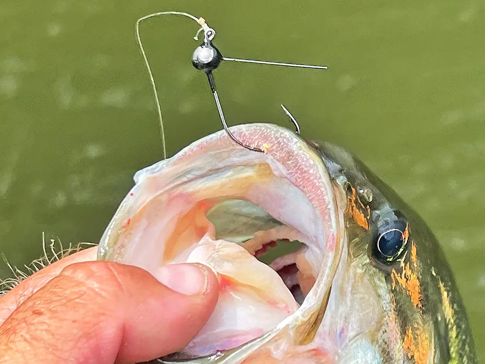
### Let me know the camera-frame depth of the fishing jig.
20.4 centimeters

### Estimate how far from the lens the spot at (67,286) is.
17.2 centimeters

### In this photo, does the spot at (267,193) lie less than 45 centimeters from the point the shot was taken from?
yes

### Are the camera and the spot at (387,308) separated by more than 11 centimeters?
yes

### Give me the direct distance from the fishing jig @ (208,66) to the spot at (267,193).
3.4 centimeters

